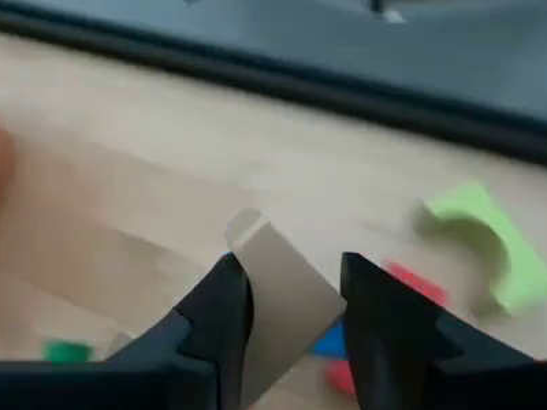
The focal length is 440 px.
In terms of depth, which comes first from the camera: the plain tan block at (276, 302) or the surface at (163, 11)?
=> the plain tan block at (276, 302)
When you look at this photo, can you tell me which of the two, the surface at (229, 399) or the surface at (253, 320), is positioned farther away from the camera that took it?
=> the surface at (253, 320)
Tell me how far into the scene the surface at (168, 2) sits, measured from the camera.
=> 1435 millimetres
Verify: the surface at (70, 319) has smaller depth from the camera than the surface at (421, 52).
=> yes
